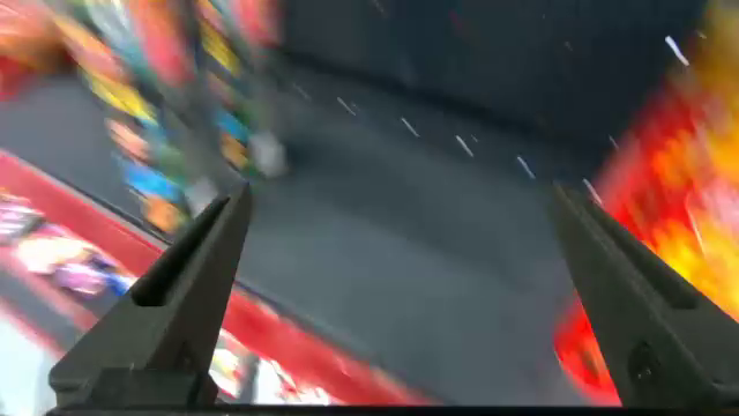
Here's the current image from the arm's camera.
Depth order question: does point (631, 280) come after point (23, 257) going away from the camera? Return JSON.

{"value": false}

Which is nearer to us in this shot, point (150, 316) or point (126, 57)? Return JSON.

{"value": "point (150, 316)"}

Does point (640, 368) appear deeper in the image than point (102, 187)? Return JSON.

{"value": false}

